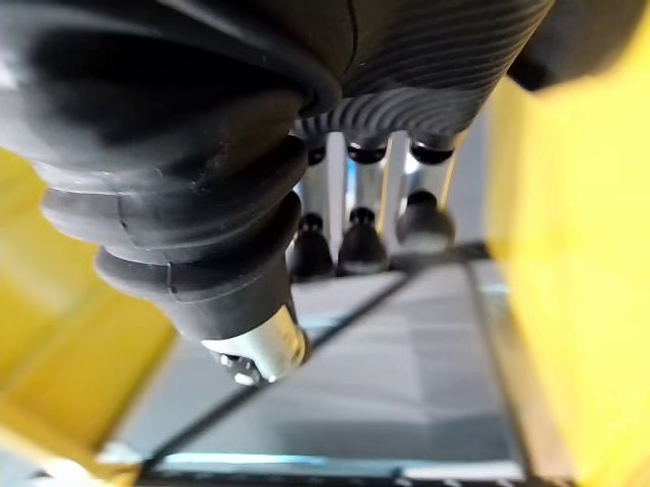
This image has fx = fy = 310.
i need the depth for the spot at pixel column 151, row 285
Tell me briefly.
Looks like 2.6 inches.
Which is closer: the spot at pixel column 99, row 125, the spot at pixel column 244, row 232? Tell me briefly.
That would be the spot at pixel column 99, row 125.
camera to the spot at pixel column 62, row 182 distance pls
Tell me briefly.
Around 2.0 inches.
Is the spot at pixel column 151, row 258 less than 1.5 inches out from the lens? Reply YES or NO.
NO
